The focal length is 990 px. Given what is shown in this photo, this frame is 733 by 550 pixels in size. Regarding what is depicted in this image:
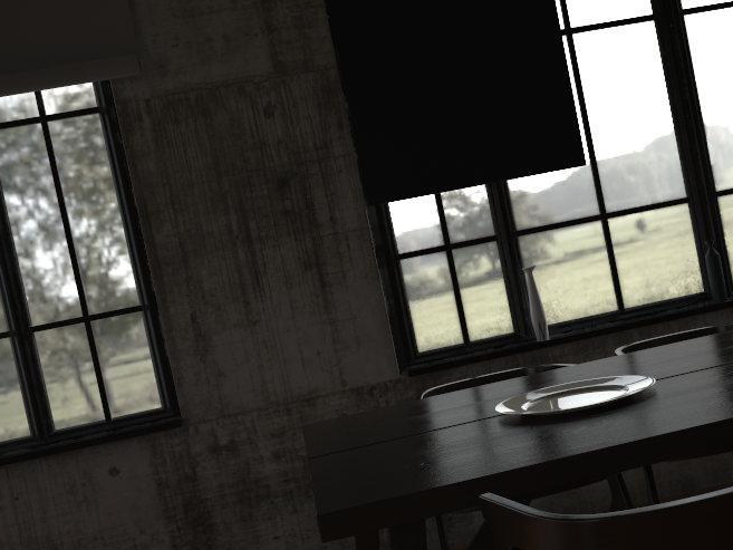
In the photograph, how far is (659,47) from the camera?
547 centimetres

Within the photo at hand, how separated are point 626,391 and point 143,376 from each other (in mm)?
2872

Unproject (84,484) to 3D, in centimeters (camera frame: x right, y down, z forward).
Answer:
(-142, 106, 507)

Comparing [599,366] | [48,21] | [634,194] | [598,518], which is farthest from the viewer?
[634,194]

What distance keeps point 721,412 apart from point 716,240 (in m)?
3.13

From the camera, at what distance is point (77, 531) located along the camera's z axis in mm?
5069

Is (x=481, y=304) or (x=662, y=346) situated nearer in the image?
(x=662, y=346)

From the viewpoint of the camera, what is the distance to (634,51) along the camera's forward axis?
5.46 meters

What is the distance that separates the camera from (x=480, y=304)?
5.36 m

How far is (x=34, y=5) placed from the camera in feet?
16.6

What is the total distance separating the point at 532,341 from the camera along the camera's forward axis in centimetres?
532

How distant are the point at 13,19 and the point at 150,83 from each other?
70cm

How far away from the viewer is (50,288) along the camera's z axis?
518 cm

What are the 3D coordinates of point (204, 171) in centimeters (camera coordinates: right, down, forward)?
(-82, -53, 515)

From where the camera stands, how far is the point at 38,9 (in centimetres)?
506

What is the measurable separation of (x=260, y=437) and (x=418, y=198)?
152 cm

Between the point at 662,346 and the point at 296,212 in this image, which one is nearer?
the point at 662,346

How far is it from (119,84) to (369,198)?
4.52ft

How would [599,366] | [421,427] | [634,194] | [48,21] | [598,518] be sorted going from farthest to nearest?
[634,194]
[48,21]
[599,366]
[421,427]
[598,518]

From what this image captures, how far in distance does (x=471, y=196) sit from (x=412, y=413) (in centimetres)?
199

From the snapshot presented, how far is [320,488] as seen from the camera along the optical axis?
2665 millimetres

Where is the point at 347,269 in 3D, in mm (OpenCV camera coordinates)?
(-97, -28, 5202)

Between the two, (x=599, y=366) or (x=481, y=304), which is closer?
(x=599, y=366)
